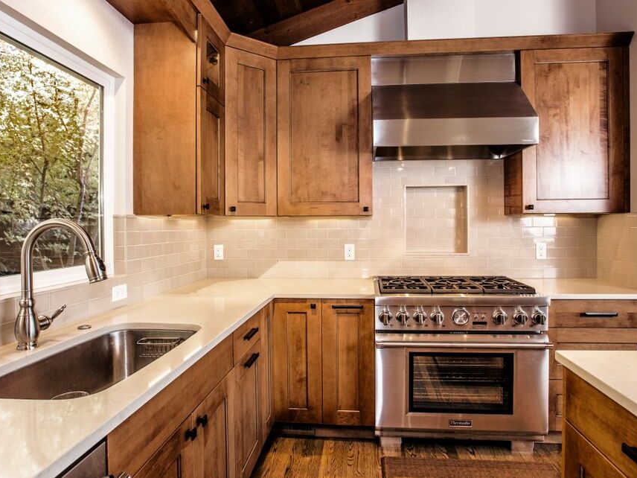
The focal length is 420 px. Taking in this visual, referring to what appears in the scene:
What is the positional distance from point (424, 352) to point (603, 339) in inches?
40.8

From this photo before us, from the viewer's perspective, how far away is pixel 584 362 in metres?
1.19

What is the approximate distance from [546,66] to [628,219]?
110 cm

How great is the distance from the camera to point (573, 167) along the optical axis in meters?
2.73

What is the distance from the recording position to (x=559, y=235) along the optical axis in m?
3.05

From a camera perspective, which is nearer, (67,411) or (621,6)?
(67,411)

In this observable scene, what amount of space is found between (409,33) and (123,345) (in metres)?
2.63

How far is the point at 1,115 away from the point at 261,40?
7.01 ft

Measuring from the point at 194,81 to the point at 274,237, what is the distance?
1314 millimetres

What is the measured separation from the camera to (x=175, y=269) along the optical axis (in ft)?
8.64

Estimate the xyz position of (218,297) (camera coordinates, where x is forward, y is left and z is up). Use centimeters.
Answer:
(229, 55, -32)

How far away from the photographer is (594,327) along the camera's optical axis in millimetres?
2452

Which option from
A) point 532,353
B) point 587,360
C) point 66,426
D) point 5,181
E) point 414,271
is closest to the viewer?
point 66,426

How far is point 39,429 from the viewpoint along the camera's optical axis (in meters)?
0.79

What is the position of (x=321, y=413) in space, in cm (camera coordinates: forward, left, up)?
(253, -1, -105)

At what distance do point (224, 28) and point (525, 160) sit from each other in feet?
6.77

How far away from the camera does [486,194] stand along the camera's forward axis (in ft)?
10.0

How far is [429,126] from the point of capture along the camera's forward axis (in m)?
2.50

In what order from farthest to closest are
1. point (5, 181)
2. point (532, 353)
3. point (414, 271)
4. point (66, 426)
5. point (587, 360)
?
point (414, 271) > point (532, 353) > point (5, 181) > point (587, 360) > point (66, 426)

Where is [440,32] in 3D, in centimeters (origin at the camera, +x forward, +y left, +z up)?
(289, -84, 141)

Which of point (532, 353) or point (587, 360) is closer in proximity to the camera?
point (587, 360)

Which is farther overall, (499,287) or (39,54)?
(499,287)

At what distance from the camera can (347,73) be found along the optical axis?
276 centimetres
